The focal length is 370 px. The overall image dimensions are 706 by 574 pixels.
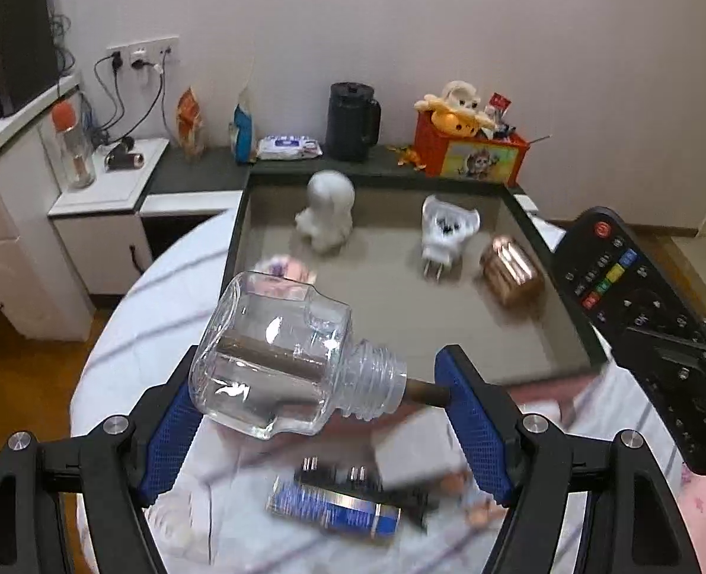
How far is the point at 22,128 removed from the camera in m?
0.586

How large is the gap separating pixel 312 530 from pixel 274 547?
0.026 meters

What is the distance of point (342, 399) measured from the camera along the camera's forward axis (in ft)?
0.338

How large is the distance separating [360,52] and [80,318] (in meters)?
1.251

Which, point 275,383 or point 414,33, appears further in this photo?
point 414,33

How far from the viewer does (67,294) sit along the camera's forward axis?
0.885m

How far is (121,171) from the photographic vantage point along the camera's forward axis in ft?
2.897

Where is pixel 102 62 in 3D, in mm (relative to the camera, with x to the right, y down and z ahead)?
(-780, -693, 782)

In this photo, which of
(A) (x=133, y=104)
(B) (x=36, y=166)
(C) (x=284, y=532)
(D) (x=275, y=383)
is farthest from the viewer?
(A) (x=133, y=104)

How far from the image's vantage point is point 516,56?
1000 millimetres

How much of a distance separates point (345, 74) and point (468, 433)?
3.767 ft

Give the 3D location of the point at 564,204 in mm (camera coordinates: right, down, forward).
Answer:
(1047, -375, 1551)

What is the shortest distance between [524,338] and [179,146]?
46.38 inches

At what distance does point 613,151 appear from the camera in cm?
134.0

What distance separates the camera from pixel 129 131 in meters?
0.987

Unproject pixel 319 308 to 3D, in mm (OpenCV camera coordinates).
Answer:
(-10, 6, 109)

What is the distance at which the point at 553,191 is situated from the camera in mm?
1478

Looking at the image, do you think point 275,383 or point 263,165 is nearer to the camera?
point 275,383

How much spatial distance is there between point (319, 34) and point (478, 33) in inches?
20.70

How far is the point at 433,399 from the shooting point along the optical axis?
0.353ft

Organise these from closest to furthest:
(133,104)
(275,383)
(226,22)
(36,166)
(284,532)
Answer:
(275,383), (284,532), (36,166), (226,22), (133,104)

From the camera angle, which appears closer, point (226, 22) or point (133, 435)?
point (133, 435)

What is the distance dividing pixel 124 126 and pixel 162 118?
0.147 meters
